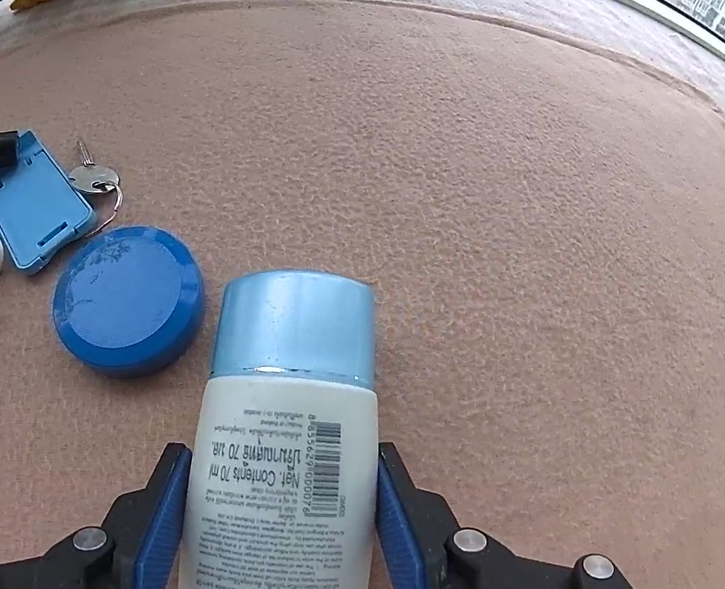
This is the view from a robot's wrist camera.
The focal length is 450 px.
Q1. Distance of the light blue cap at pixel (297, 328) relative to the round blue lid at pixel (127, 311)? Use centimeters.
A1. approximately 5.7 centimeters

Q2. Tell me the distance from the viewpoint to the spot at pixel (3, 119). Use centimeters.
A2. approximately 16.8 centimeters

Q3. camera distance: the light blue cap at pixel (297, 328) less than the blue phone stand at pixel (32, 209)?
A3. yes

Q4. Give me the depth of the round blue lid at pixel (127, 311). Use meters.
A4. approximately 0.118 meters

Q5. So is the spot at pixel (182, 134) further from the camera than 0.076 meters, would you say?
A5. yes

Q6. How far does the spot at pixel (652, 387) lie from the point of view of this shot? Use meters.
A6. approximately 0.152 meters

